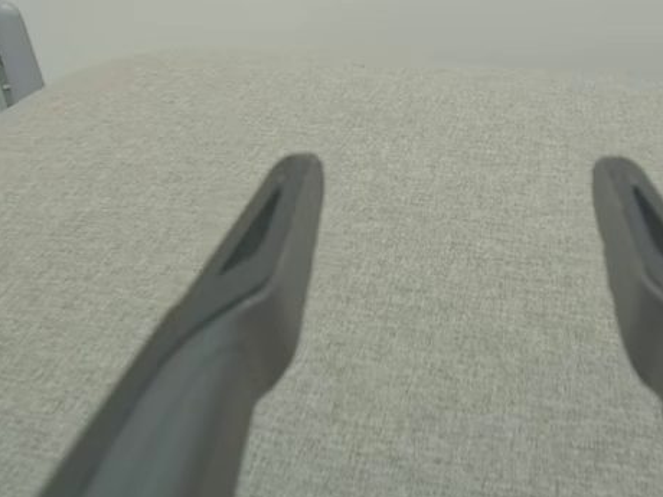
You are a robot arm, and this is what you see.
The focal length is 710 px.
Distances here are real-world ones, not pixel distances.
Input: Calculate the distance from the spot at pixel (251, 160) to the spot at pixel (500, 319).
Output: 153 mm
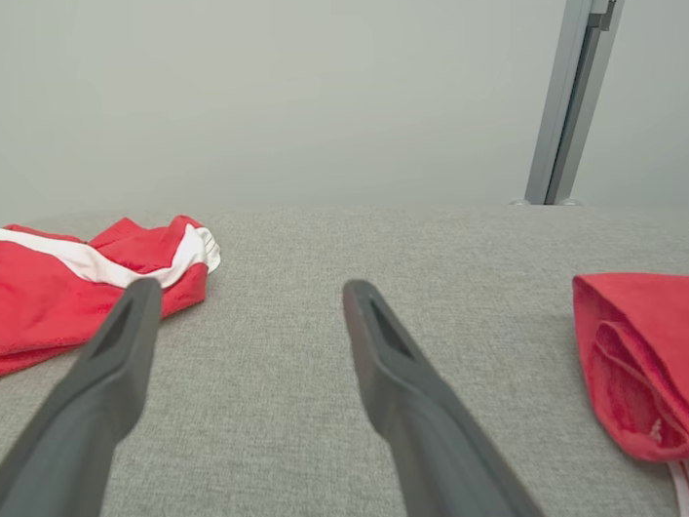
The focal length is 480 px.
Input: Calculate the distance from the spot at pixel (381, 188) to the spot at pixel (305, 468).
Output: 580 mm
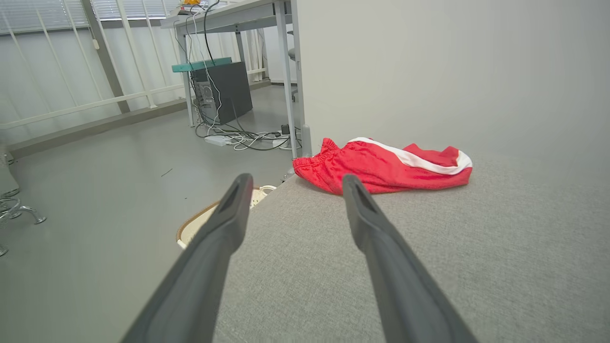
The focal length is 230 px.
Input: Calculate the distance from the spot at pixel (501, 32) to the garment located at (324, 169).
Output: 600 mm
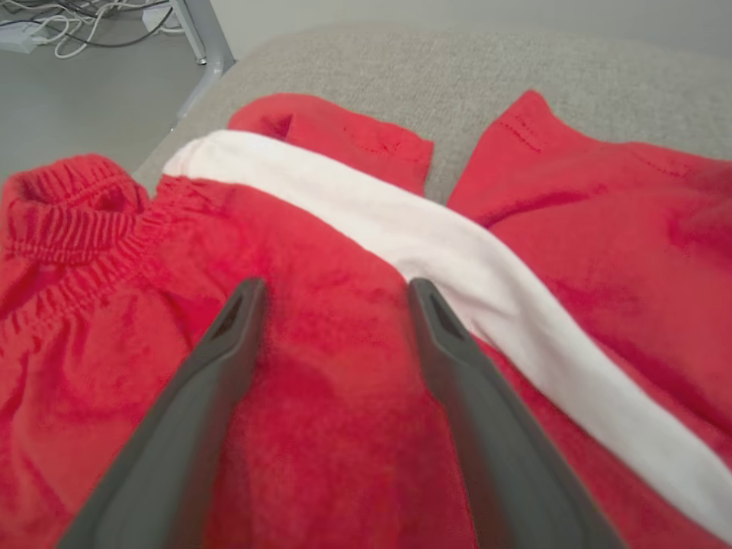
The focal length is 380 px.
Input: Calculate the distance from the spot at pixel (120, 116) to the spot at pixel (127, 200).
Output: 934 mm
